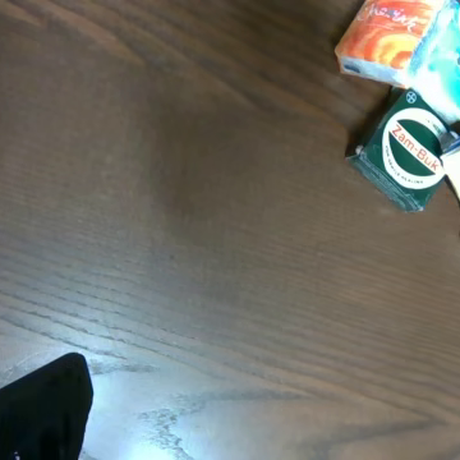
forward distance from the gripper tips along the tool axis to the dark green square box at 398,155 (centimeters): 20.6
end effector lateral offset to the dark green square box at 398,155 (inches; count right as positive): 3.0
